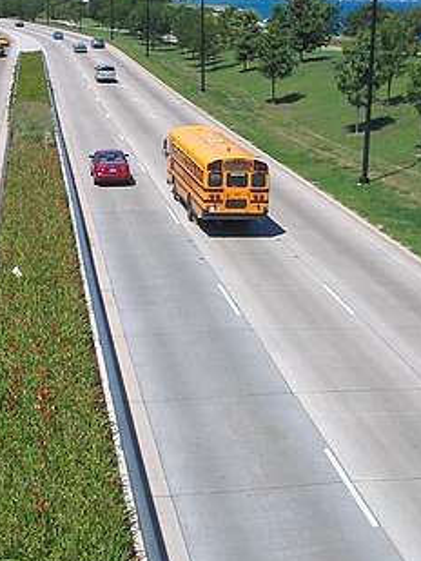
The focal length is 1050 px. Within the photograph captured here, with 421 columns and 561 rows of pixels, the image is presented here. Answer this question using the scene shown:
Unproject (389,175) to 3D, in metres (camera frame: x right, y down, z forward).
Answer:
(6.72, -3.96, 39.32)

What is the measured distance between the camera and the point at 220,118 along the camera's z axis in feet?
180

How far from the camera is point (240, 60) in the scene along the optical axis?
76.6 meters

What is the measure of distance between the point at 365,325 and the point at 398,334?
0.80 meters

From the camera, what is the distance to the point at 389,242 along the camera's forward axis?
29.1 m

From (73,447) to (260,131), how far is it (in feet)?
124

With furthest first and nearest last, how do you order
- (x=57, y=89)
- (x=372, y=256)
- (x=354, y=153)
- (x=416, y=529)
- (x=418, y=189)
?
(x=57, y=89) > (x=354, y=153) > (x=418, y=189) > (x=372, y=256) > (x=416, y=529)

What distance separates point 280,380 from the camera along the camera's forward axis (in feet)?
59.8

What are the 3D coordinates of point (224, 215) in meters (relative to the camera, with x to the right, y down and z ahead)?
(0.38, -1.84, 29.38)

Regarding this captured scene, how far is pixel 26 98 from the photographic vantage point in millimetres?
61434

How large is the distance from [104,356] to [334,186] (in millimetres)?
21158

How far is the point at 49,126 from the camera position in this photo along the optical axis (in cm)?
4917

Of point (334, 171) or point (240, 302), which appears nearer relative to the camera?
point (240, 302)

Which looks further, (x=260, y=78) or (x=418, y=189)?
(x=260, y=78)

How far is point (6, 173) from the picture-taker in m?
36.2

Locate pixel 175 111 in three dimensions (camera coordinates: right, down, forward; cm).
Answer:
(-202, -965, 5953)

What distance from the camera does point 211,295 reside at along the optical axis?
77.8 feet

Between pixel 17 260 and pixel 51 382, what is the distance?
8.08 metres

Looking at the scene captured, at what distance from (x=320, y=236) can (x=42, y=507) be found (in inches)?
745

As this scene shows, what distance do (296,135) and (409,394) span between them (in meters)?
33.5

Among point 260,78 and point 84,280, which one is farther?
point 260,78

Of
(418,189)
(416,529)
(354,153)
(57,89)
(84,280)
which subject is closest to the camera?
(416,529)

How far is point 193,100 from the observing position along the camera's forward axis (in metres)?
63.7
